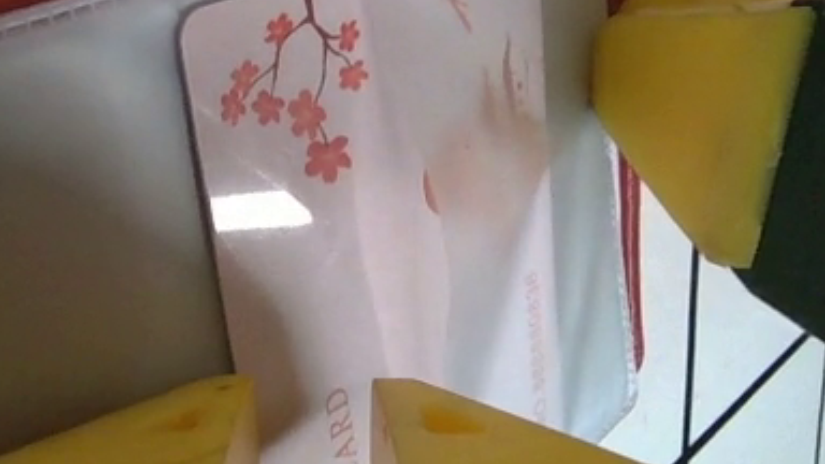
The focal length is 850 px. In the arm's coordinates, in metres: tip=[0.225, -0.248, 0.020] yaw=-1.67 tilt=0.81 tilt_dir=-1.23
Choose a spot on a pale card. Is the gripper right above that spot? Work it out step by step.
Pale card: pixel (413, 211)
Spot straight below the gripper: (275, 397)
Error right in the picture ≈ 0.022 m
Error up in the picture ≈ 0.018 m
Picture right, in the arm's axes = (cos(yaw), sin(yaw)) = (cos(-1.67), sin(-1.67)) = (-0.099, -0.995)
Picture up, in the arm's axes = (-sin(yaw), cos(yaw)) = (0.995, -0.099)
Move = error right * picture right + error up * picture up = 0.022 * (-0.099, -0.995) + 0.018 * (0.995, -0.099) = (0.016, -0.024) m
New position = tip + move = (0.225, -0.248) + (0.016, -0.024) = (0.241, -0.272) m
Distance to move = sqrt(0.016^2 + (-0.024)^2) = 0.029 m
Lined up (within 0.02 m)? 0.029 >= 0.02, so no
